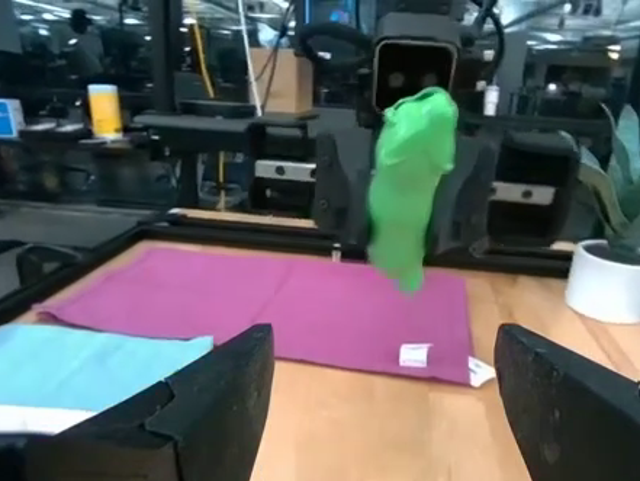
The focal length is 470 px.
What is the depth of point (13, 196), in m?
3.527
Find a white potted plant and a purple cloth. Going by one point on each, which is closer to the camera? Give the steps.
White potted plant: at (636, 189), depth ≈ 51.1 cm
Purple cloth: at (185, 292), depth ≈ 56.7 cm
Depths: 51.1 < 56.7
Answer: white potted plant
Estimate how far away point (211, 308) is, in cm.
53.1
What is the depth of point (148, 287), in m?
0.574
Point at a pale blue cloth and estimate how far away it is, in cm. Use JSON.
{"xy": [37, 365], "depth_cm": 41.5}
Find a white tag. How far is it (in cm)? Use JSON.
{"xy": [414, 350], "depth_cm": 44.9}
